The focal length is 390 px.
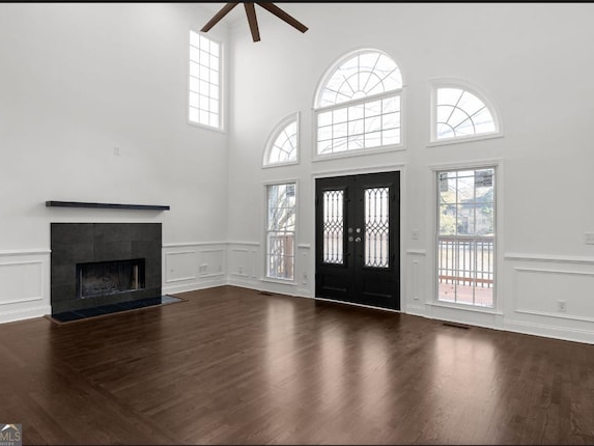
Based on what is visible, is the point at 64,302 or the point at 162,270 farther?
the point at 162,270

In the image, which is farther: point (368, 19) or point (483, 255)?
point (368, 19)

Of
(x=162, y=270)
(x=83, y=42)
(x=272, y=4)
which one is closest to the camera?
(x=272, y=4)

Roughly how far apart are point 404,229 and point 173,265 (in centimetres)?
394

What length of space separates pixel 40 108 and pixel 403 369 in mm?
5486

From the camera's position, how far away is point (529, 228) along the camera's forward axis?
4648 millimetres

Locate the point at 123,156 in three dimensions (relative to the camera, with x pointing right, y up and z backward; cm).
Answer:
(-273, 105, -613)

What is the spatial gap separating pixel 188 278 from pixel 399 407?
5074 millimetres

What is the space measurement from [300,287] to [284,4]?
478 cm

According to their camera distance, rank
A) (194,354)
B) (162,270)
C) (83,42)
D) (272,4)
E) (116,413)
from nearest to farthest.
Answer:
(116,413)
(194,354)
(272,4)
(83,42)
(162,270)

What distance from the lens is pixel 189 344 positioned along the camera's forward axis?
4051 millimetres

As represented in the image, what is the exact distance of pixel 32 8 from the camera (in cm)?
515

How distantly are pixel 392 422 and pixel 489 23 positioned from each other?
15.6ft

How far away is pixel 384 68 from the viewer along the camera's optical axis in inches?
233

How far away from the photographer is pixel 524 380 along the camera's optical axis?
10.7ft

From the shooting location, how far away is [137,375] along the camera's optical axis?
127 inches

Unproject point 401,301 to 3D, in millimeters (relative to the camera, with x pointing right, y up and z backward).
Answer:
(1471, -1103, -5582)

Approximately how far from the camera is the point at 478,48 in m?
4.99

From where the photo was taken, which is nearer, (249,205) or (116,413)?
(116,413)

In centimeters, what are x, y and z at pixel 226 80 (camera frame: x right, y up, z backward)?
(-140, 283, -779)

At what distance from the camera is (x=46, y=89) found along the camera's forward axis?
526cm

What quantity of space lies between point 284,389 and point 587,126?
417cm

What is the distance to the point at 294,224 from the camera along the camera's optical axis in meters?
6.82
